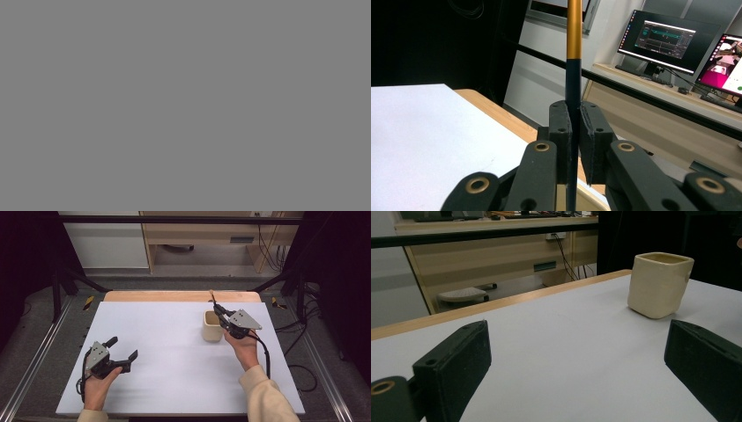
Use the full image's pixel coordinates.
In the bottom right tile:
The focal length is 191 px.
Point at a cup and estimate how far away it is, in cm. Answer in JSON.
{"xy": [660, 285], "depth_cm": 32.1}
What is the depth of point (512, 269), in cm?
143.0
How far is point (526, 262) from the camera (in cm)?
146.1
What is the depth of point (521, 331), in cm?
33.4
